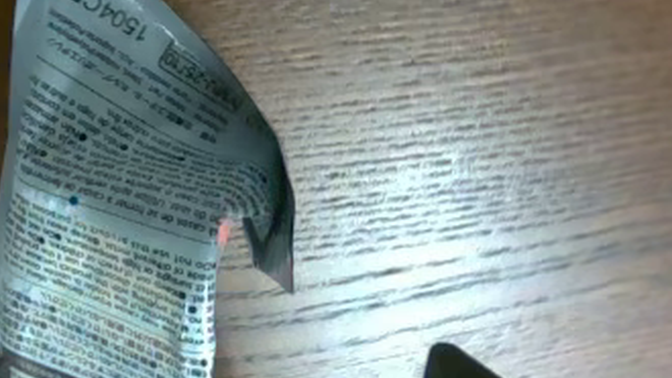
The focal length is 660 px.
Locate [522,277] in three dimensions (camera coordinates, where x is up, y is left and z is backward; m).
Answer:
(-0.022, -0.046, -0.183)

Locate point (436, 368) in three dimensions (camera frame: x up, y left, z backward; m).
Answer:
(-0.024, -0.013, -0.094)

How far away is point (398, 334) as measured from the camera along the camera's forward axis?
17.8 centimetres

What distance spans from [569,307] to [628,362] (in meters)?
0.035

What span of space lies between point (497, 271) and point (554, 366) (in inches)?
1.75

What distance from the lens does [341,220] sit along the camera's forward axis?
15.4 cm

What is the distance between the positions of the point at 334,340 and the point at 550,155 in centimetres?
6.8

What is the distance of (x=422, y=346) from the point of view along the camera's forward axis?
0.602 ft

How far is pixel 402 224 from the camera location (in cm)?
16.1

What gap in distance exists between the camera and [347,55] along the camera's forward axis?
0.442 ft

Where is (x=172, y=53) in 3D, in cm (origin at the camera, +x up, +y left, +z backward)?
(2.3, 2.8, -11.0)

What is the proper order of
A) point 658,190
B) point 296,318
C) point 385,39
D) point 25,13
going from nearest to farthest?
point 25,13, point 385,39, point 296,318, point 658,190

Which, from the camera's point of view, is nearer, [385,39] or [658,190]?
[385,39]

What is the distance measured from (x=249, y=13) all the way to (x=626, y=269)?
0.421ft

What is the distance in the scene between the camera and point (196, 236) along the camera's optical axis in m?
0.119

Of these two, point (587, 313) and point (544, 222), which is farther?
point (587, 313)

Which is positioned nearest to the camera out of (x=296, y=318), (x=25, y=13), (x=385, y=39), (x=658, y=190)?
(x=25, y=13)

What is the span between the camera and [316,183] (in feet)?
0.483

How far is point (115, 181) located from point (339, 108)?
5.0cm

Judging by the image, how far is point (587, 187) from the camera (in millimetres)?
176

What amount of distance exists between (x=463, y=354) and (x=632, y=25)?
99 mm

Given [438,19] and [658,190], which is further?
[658,190]

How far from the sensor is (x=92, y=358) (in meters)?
0.124
